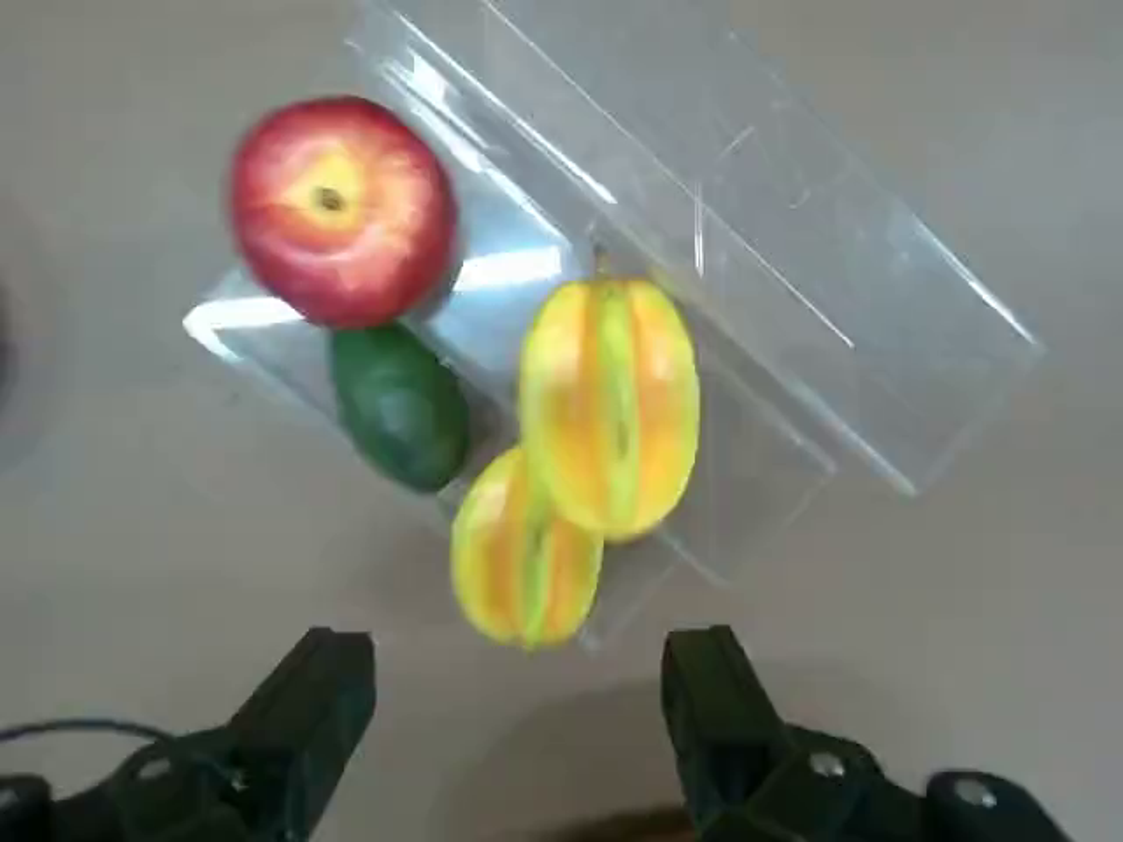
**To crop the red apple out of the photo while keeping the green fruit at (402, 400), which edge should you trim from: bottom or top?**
Top

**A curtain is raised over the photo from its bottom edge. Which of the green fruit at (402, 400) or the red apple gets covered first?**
The green fruit

